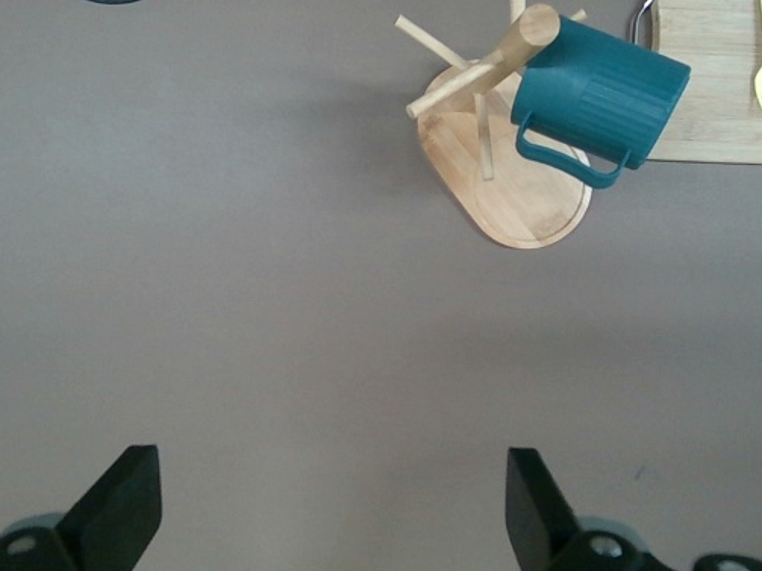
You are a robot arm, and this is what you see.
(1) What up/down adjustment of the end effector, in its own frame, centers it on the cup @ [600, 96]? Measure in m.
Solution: 0.149 metres up
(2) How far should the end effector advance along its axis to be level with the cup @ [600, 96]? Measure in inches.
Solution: 9.0 inches
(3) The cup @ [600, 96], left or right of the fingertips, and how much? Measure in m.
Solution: 0.159 metres to the right
